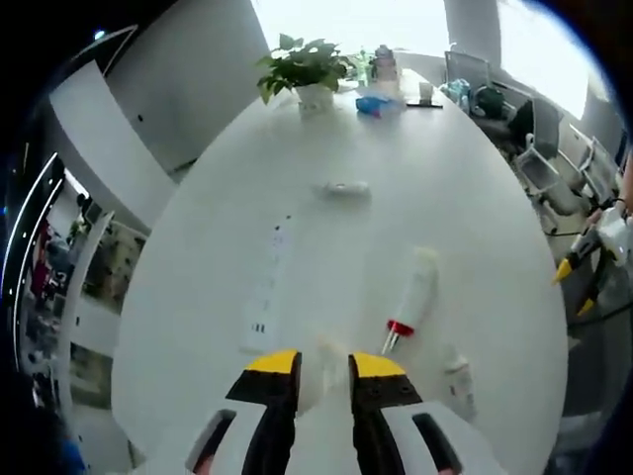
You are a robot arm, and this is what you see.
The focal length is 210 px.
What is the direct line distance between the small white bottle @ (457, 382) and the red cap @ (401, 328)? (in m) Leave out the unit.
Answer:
0.114
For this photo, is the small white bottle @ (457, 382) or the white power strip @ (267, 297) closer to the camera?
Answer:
small white bottle
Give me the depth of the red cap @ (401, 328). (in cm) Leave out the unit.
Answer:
24.4
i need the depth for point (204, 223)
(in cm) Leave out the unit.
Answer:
49.3
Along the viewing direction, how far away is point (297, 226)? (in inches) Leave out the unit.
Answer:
16.1
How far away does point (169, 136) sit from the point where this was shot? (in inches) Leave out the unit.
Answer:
71.8
